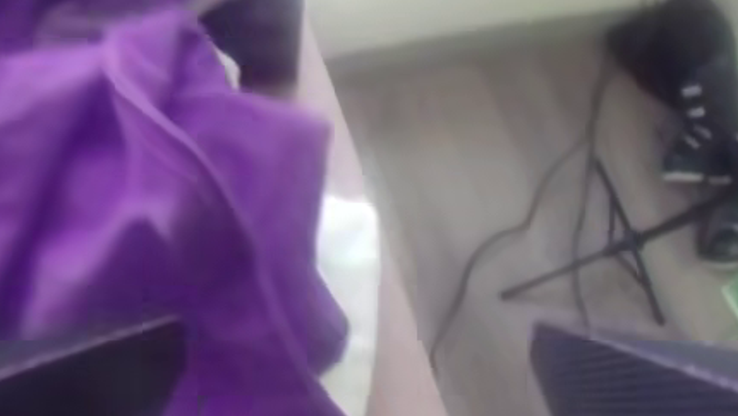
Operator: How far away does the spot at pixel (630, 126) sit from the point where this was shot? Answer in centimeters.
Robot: 134 cm.
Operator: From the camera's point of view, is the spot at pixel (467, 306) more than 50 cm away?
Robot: Yep.
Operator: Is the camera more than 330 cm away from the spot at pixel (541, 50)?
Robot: Nope.
